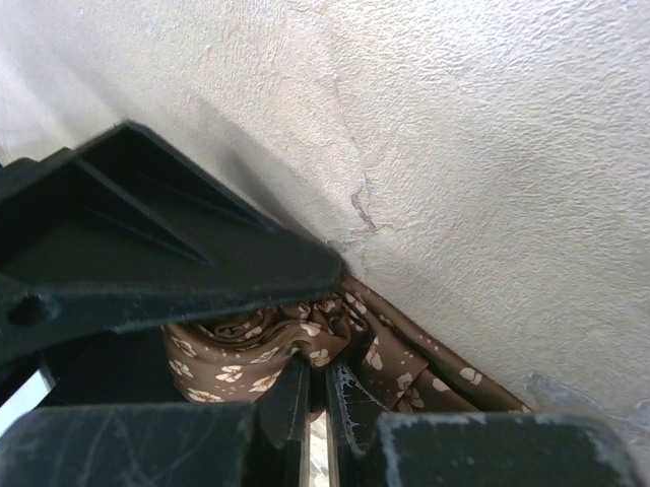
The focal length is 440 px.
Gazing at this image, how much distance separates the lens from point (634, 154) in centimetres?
7.5

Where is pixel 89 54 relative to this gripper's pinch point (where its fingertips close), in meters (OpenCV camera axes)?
(-0.104, -0.122, 0.051)

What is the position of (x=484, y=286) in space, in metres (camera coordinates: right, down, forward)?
(0.039, 0.011, 0.107)

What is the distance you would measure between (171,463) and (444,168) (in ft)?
0.28

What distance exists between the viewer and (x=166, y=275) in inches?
4.57

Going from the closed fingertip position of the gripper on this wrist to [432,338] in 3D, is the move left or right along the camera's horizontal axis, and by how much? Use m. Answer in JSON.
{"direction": "right", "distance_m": 0.033}

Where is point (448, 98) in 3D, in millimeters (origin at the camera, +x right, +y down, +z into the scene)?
(26, -31, 93)

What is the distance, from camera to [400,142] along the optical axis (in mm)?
106

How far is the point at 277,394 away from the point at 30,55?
0.25 meters

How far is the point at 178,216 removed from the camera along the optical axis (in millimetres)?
132

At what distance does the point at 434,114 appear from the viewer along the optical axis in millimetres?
97

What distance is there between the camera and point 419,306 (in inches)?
4.94

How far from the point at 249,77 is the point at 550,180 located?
9.0 cm

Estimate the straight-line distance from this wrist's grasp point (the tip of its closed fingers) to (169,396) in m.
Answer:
0.06

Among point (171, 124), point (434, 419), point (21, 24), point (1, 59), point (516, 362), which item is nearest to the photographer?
point (434, 419)

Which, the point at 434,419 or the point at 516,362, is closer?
the point at 434,419

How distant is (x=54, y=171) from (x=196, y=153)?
62mm

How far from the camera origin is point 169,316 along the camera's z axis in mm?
114

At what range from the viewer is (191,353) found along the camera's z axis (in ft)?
0.49

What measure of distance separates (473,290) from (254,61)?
0.09m

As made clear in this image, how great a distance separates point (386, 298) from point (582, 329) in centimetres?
5.4

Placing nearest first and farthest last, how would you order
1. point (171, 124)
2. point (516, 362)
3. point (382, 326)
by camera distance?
point (516, 362)
point (382, 326)
point (171, 124)

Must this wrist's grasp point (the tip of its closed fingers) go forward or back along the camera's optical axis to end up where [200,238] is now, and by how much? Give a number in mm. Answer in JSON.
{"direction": "back", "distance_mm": 18}

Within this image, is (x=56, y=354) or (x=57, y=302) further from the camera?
(x=56, y=354)

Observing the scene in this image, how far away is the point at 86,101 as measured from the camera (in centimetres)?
22.2

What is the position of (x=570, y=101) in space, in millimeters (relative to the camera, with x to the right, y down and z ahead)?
(44, -25, 78)

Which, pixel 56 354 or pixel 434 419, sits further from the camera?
pixel 56 354
